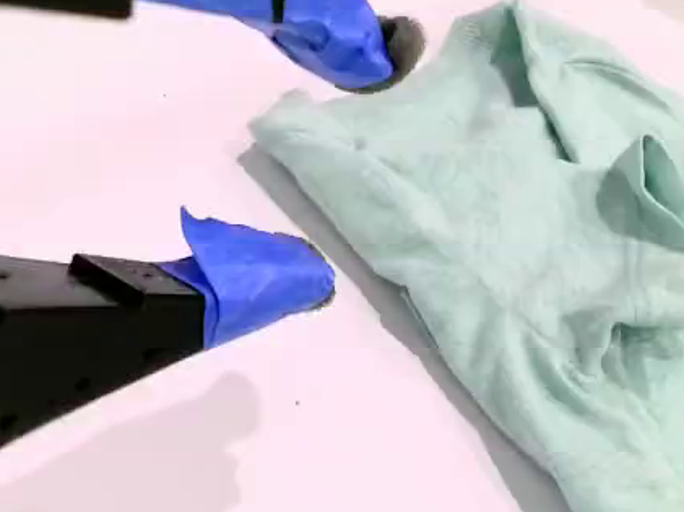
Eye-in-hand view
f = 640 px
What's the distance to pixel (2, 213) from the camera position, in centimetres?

about 15.4 cm

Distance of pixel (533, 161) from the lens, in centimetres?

about 17.7 cm

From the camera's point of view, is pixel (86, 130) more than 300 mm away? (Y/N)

N

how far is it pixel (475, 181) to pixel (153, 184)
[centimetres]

about 8.3 cm

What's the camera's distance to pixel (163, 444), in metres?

about 0.121 m

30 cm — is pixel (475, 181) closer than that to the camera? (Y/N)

Y

